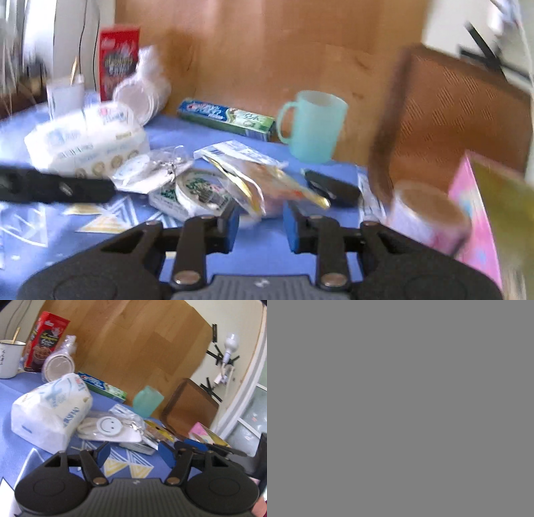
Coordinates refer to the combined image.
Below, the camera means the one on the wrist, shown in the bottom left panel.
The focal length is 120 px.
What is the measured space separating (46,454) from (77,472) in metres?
0.046

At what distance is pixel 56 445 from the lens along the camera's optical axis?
0.122m

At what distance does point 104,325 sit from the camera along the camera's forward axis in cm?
36.2

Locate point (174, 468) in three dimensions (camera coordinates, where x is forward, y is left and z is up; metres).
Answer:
(0.072, -0.025, -0.034)

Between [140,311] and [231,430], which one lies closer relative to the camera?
[140,311]

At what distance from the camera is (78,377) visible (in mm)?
195

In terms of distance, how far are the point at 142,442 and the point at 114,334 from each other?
15.55 inches

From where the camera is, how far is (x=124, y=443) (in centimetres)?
21.9

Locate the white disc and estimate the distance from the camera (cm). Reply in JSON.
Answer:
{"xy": [109, 425], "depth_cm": 21.2}

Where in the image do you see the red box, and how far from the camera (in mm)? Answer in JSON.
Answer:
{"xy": [46, 340], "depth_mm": 237}

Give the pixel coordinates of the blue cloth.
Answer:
[17,388]

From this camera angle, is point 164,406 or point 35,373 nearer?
point 35,373

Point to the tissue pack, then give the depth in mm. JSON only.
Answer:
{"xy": [52, 408], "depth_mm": 118}

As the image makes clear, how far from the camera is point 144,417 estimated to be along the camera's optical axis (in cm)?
46.4

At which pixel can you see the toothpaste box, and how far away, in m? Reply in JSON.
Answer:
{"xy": [103, 387], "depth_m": 0.415}

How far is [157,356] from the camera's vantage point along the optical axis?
18.06 inches

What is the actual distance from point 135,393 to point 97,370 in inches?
7.30

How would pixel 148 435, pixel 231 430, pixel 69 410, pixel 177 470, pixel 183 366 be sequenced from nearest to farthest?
pixel 177 470 < pixel 69 410 < pixel 148 435 < pixel 183 366 < pixel 231 430

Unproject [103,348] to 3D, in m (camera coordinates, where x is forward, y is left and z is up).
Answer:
(0.408, 0.125, 0.251)

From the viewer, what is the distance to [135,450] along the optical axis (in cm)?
23.1

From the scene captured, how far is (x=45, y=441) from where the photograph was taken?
117 mm

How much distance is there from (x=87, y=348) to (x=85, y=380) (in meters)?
0.135
